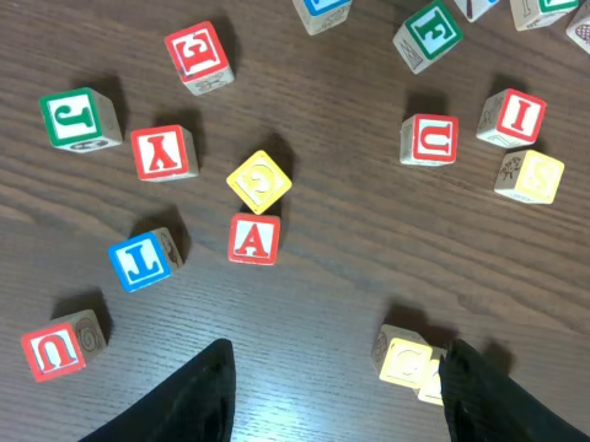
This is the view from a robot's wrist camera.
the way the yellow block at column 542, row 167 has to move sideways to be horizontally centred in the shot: left.
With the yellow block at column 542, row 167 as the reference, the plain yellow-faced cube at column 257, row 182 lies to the left in the picture.
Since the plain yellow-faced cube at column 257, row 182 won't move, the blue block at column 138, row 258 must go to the right in the image to meet it.
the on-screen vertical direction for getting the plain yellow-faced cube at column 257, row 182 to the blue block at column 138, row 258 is down
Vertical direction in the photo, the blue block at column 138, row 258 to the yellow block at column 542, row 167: up.
